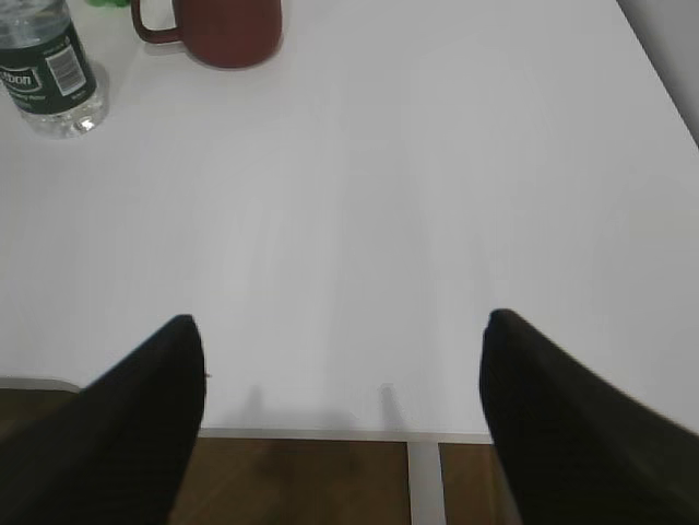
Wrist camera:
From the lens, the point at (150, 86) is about 16.0 inches away.
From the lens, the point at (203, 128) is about 15.0 inches away.
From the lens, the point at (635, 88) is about 15.7 inches away.
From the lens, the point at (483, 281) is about 12.1 inches away.
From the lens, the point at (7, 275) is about 12.4 inches away.
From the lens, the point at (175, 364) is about 3.9 inches away.
